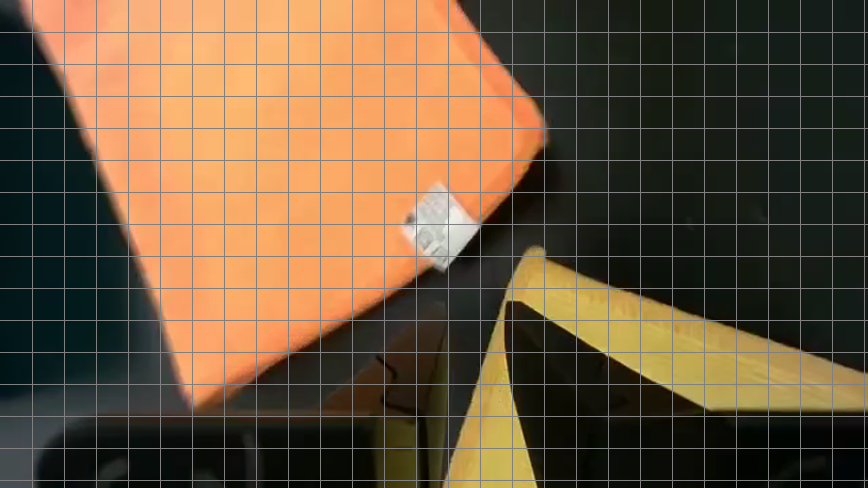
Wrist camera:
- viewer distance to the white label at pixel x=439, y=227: 5.4 in.
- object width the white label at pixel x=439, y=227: 0.8 in.
